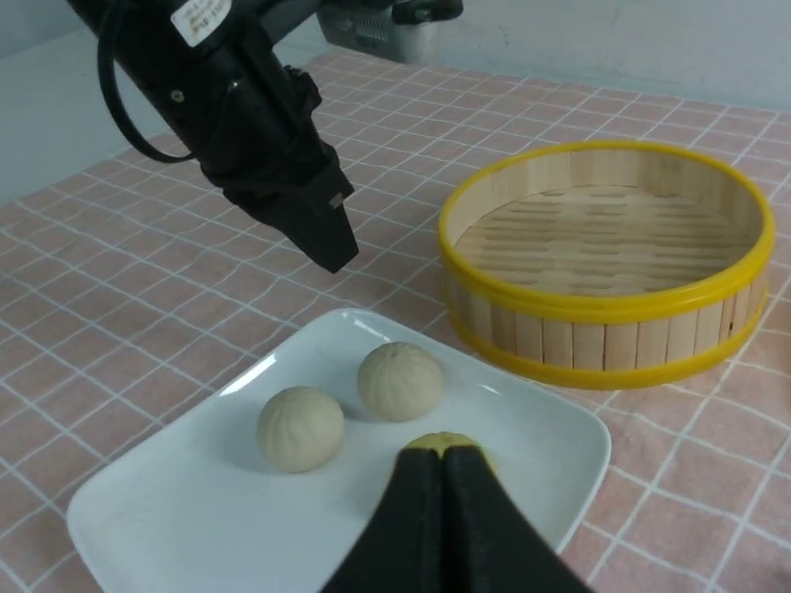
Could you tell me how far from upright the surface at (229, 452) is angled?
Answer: 83°
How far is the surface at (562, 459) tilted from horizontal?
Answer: 25°
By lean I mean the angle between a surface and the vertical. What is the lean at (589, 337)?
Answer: 1°
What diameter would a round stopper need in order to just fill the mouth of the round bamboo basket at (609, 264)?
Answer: 0.213 metres
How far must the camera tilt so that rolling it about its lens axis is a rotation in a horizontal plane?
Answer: 55°
